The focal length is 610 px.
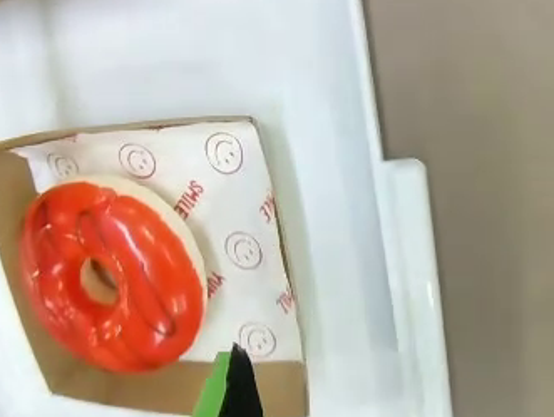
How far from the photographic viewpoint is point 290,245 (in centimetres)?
25.4

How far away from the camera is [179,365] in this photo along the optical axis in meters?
0.282

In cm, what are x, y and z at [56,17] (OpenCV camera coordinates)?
(-10.3, -8.4, 25.6)

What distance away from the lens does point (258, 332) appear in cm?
27.5

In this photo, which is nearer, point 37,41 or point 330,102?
point 330,102

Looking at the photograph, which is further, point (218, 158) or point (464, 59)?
point (218, 158)

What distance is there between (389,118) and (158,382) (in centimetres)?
16.3

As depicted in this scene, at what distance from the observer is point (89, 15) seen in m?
0.251

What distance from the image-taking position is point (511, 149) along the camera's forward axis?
223mm

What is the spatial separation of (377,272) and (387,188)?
0.146 feet

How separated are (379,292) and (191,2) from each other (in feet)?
0.465

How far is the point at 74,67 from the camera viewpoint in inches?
10.25

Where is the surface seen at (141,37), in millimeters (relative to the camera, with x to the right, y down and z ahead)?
(-59, -71, 246)

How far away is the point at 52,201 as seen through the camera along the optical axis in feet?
0.823

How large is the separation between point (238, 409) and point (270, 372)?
13.7 centimetres

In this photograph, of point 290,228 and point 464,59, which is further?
point 290,228

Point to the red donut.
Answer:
[109,277]

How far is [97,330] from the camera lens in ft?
0.858
